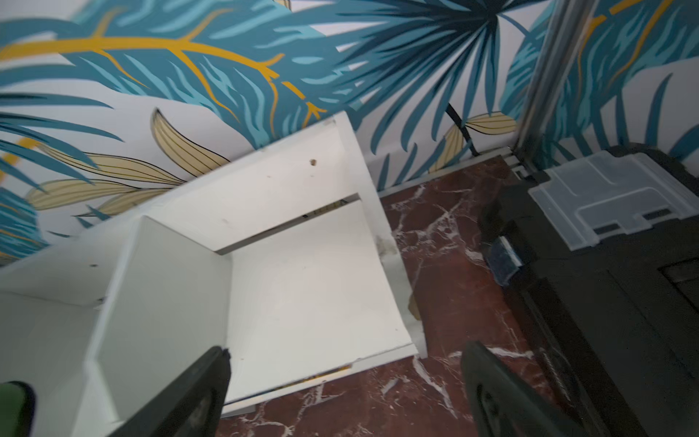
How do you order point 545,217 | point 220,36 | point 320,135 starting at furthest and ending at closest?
point 220,36 → point 545,217 → point 320,135

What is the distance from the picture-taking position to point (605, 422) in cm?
24.0

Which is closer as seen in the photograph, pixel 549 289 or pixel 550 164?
pixel 549 289

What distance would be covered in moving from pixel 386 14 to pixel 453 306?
1.450 feet

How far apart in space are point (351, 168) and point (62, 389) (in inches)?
15.20

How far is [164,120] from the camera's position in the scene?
0.395 meters

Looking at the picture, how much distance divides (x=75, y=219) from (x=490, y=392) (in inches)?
29.66

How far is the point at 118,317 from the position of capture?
176 mm

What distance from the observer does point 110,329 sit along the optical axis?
17.0cm

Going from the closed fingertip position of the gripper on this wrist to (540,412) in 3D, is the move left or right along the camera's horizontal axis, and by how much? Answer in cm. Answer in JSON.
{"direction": "right", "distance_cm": 4.8}

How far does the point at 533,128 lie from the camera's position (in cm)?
51.1

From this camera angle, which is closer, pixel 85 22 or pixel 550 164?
pixel 85 22

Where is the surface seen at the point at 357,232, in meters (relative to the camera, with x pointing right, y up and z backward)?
(0.016, -0.017, -0.270)

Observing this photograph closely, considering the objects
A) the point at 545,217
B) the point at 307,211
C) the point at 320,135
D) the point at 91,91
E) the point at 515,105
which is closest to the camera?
the point at 320,135

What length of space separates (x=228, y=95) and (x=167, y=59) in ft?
0.267

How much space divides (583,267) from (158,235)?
0.419 m

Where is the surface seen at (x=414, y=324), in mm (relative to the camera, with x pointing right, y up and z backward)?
(41, -59, -144)

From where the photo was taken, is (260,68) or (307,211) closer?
(307,211)

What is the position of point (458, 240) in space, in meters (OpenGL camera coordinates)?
(0.227, -0.045, -0.485)

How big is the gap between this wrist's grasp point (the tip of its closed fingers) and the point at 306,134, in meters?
0.156

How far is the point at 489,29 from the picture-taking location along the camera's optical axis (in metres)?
0.376

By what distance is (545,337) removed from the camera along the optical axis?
292mm

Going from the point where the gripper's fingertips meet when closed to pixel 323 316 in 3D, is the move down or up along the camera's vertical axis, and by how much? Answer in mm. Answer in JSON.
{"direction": "down", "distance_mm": 40}

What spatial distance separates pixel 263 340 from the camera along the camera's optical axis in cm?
24.5

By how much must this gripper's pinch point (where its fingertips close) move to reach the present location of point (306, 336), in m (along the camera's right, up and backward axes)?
(-0.036, -0.057, -0.139)

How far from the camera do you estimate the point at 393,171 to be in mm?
575

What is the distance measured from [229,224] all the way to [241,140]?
0.822 feet
